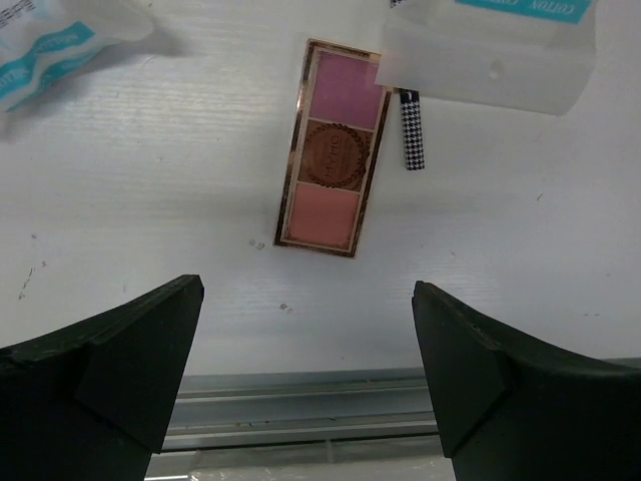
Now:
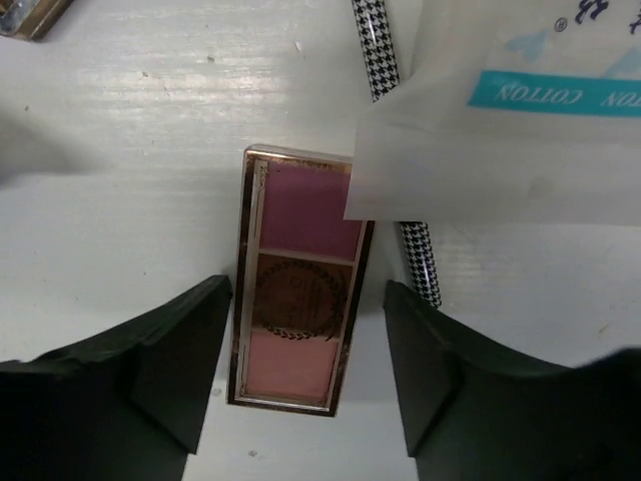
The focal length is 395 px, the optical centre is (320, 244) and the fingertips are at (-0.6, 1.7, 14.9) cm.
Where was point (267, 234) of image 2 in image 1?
[317, 103]
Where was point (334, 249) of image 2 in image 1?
[360, 118]
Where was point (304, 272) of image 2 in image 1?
[341, 132]
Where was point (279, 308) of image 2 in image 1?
[321, 161]
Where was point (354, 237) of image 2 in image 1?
[375, 109]
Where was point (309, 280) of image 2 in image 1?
[344, 138]
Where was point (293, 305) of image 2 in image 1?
[331, 158]
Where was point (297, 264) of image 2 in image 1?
[336, 126]
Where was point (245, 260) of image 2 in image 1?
[300, 122]
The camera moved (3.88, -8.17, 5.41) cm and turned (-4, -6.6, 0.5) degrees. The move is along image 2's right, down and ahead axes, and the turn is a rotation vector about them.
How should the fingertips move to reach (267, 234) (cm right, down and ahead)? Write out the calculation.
Same point in image 1: (317, 103)
Lens distortion: small
Corrected for the turn = (317, 103) rotated by (4, 6.6, -0.5) degrees = (362, 70)
Shift in y = 70 - 234 = -164 px
Pixels from centre = 70 - 244 = -174 px
Depth = (focal length · move down - pixels from centre · move ahead) / shift = (395 · (-8.17) - (-174) · 5.41) / (-164) = (-3227.15 - (-941.34)) / (-164) = -2285.81 / (-164) = 13.9 cm
Right of the camera = (x - centre x) · depth / focal length = (267 - 320) · 13.9 / 395 = -1.9 cm
Down from the camera = (y - centre y) · depth / focal length = (234 - 244) · 13.9 / 395 = -0.4 cm
Offset = (right, down, depth) - fingertips = (-1.9, -0.4, 13.9) - (-0.6, 1.7, 14.9) = (-1.3, -2.1, -1.0) cm
Is that point where the fingertips would close? no
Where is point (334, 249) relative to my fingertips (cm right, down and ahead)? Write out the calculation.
Same point in image 1: (360, 118)
Lens distortion: small
Corrected for the turn = (360, 118) rotated by (4, 6.6, -0.5) degrees = (407, 84)
Shift in y = 84 - 249 = -165 px
Pixels from centre = 84 - 244 = -160 px
Depth = (focal length · move down - pixels from centre · move ahead) / shift = (395 · (-8.17) - (-160) · 5.41) / (-165) = (-3227.15 - (-865.6)) / (-165) = -2361.55 / (-165) = 14.3 cm
Right of the camera = (x - centre x) · depth / focal length = (334 - 320) · 14.3 / 395 = 0.5 cm
Down from the camera = (y - centre y) · depth / focal length = (249 - 244) · 14.3 / 395 = 0.2 cm
Offset = (right, down, depth) - fingertips = (0.5, 0.2, 14.3) - (-0.6, 1.7, 14.9) = (1.1, -1.5, -0.6) cm
Is that point where the fingertips would close? maybe
